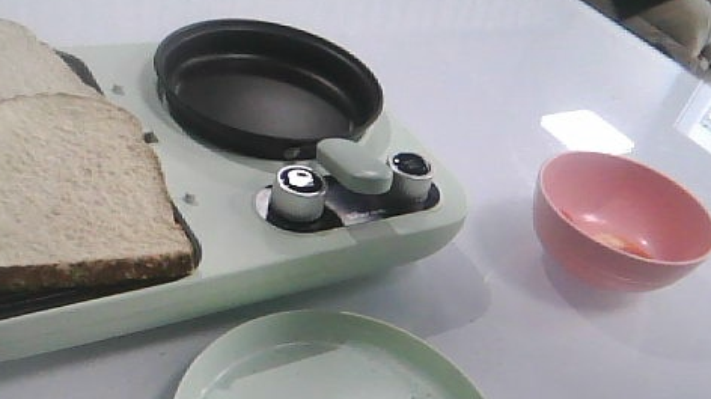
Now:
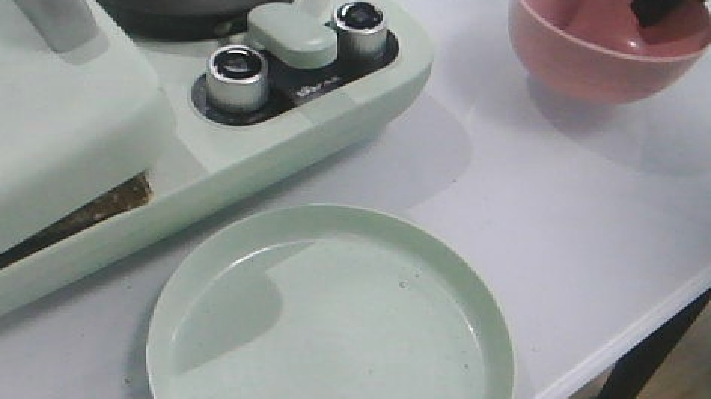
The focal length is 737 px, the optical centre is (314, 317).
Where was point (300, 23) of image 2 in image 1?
[362, 157]
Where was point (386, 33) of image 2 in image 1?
[430, 184]
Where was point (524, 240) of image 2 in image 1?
[530, 384]
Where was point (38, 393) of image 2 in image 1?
out of view
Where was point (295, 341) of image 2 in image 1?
out of view
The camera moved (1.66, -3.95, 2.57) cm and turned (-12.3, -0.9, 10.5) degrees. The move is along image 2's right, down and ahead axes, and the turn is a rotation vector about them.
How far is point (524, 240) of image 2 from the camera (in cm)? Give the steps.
Match in image 1: (530, 384)
Lens distortion: small
Without the rotation = (530, 384) rotated by (12.3, 0.9, -10.5) degrees = (539, 184)
Parallax in y = 184 - 240 = -56 px
Pixels from centre = 184 - 317 = -133 px
Depth = (focal length × move down - pixels from centre × move ahead) / parallax = (737 × (-3.95) - (-133) × 2.57) / (-56) = (-2911.15 - (-341.81)) / (-56) = -2569.34 / (-56) = 45.9 cm
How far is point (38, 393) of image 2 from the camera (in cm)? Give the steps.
Match in image 1: out of view, so can't triangulate
Estimated depth ≈ 37.2 cm
